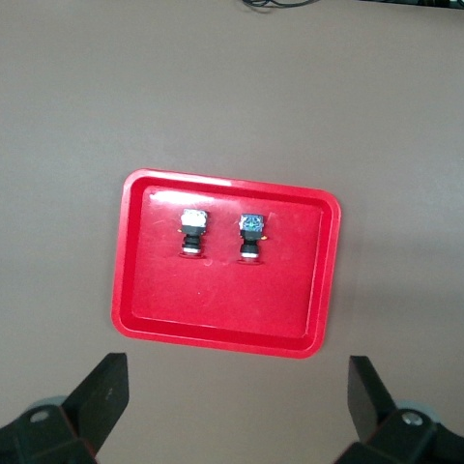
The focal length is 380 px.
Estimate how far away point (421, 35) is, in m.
0.578
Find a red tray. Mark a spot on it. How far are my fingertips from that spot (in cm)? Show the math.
Where the fingertips would meet: pixel (238, 377), depth ≈ 16.4 cm
Red tray: pixel (215, 300), depth ≈ 60.9 cm
Ahead = object depth − fingertip depth = 60.9 − 16.4 = 44.5 cm
Right of the fingertips ≈ -6.6 cm
Down from the fingertips ≈ 4.2 cm
Straight-line distance = √(ahead² + right² + down²) = √(44.5² + (-6.6)² + 4.2²) = 45.2 cm
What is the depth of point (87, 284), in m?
0.608
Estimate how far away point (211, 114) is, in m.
0.587
